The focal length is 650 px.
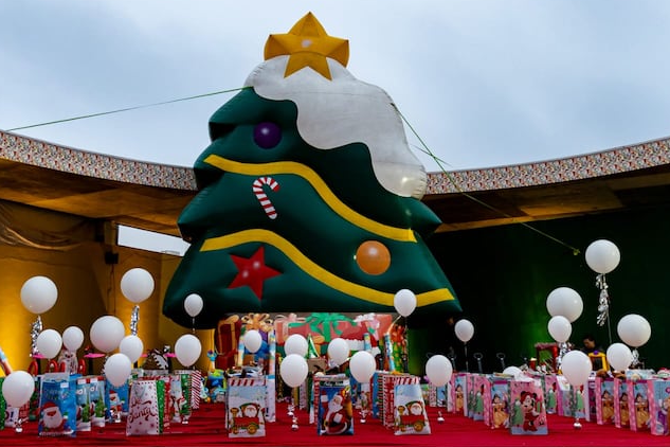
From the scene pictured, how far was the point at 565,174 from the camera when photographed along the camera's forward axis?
14.0m

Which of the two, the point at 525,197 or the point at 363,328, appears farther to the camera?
the point at 525,197

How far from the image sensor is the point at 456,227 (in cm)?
1851

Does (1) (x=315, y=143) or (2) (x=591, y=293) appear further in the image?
(2) (x=591, y=293)

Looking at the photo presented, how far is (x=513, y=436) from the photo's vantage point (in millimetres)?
6373

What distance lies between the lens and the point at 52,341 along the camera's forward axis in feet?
24.4

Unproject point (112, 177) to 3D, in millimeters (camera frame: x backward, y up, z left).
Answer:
(-13378, 956, 4617)

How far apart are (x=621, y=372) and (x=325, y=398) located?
3642 mm

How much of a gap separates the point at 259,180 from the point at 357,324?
3294 mm

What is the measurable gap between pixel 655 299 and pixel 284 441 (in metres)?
11.2

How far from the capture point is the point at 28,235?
50.3 ft

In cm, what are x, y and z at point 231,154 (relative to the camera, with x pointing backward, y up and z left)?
(-1273, 136, 204)

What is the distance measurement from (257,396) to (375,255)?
21.2 ft

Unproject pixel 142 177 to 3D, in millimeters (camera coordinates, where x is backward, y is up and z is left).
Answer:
(-13897, 992, 4149)

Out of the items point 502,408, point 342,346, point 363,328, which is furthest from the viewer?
point 363,328

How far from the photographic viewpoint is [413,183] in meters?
13.0

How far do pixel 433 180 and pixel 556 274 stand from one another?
12.3ft

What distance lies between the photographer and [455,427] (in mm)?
7349

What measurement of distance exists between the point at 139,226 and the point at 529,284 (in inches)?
432

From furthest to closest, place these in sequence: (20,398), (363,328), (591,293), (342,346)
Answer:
(591,293), (363,328), (342,346), (20,398)

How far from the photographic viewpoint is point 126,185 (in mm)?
14009

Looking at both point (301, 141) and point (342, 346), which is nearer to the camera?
point (342, 346)

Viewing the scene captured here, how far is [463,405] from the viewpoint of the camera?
9061 millimetres
